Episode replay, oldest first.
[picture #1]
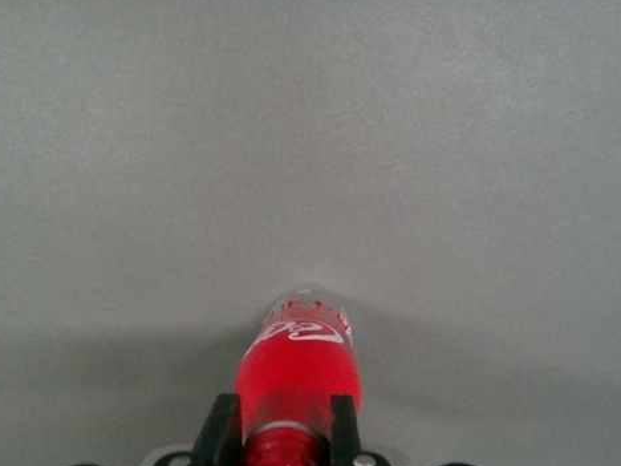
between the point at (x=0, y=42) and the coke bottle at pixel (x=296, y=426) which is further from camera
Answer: Probably the point at (x=0, y=42).
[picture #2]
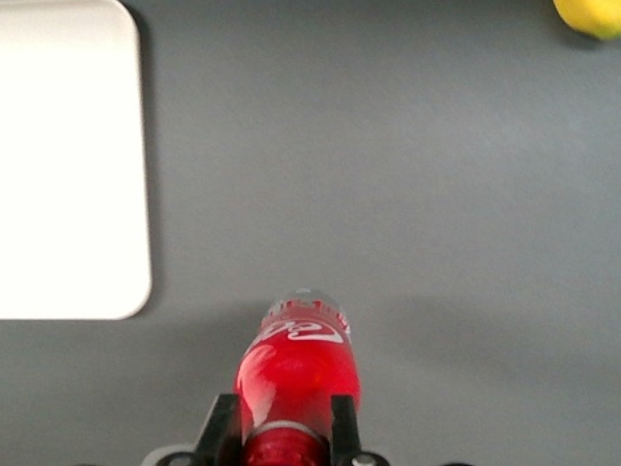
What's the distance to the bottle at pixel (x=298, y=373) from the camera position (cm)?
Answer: Around 17.6 centimeters.
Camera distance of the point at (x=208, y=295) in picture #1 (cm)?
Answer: 31.0 centimeters or so.
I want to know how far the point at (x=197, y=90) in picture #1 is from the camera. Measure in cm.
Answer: 30.5 centimeters from the camera.
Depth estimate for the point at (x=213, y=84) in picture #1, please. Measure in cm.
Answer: 30.4 centimeters from the camera.
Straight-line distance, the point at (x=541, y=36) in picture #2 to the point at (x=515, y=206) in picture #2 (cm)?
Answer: Straight line: 13.4 centimeters.
